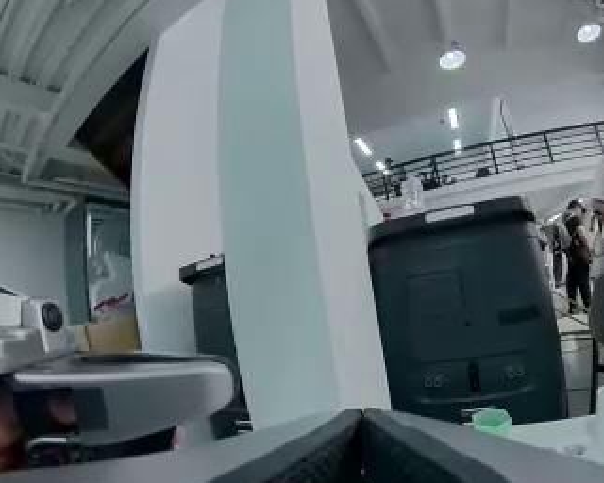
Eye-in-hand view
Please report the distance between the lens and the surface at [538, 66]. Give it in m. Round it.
About 4.38 metres.
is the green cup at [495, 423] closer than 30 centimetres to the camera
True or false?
false
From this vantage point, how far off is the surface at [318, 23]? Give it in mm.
686 millimetres from the camera.
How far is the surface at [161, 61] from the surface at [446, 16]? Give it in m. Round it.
It comes to 5.17 metres.
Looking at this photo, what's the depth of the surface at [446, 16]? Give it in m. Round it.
3.99 metres or so.
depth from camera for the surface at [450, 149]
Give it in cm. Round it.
Depth: 604 centimetres.
